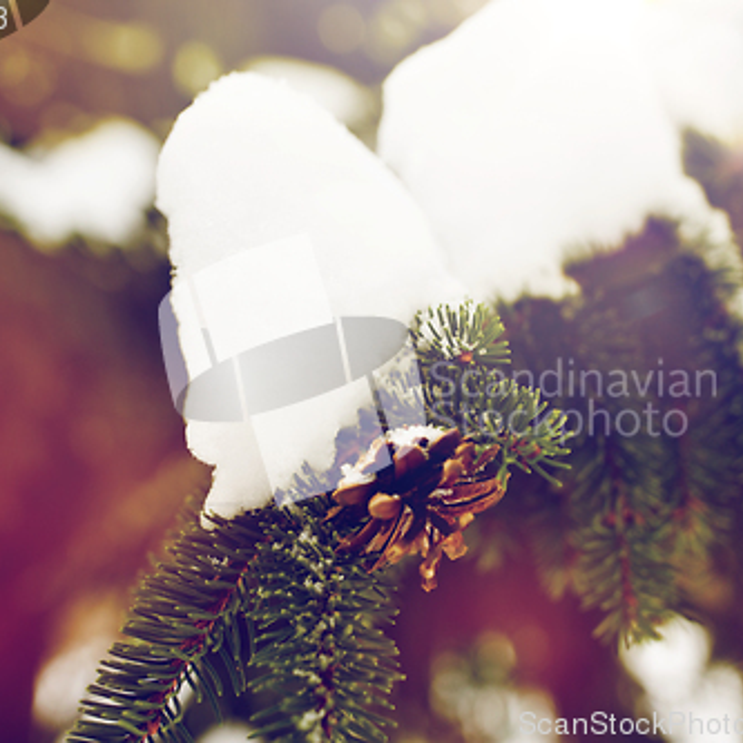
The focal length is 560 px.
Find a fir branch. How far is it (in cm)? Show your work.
Pixel: (175, 637)
Edges: (114, 739), (246, 516)
Apparent size = √((246 - 114)² + (739 - 516)²) = 259 px
True size ≈ 6.9 cm
Depth = focal length × true size / apparent size = 560 × 6.9 / 259 = 14.9 cm
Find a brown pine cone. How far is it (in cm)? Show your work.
Pixel: (416, 496)
Edges: (340, 545), (498, 449)
Apparent size = √((498 - 340)² + (545 - 449)²) = 185 px
True size ≈ 4.9 cm
Depth = focal length × true size / apparent size = 560 × 4.9 / 185 = 14.8 cm
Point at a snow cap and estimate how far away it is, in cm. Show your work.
Pixel: (282, 280)
Edges: (264, 503), (286, 88)
Apparent size = √((286 - 264)² + (503 - 88)²) = 416 px
True size ≈ 12.2 cm
Depth = focal length × true size / apparent size = 560 × 12.2 / 416 = 16.4 cm
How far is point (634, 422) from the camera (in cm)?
20.7
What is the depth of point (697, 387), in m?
0.231
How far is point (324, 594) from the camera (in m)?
0.144
